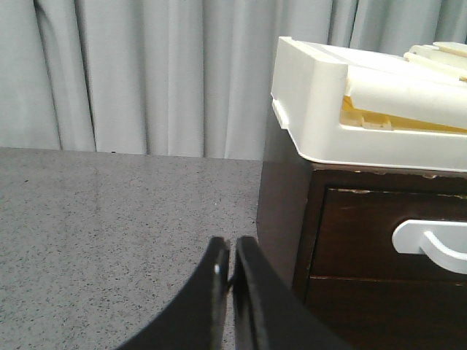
If the robot picked up the white handle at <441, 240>, would it need to carry it left or right to reach the drawer at <354, 248>?
(1) left
(2) right
1

Would moving the gripper ahead by 8 centimetres carry its fingertips past the drawer at <354, 248>?
(1) Yes
(2) No
2

Moving the gripper 6.3 centimetres ahead, are its fingertips left short of the white handle?
(1) No
(2) Yes
2

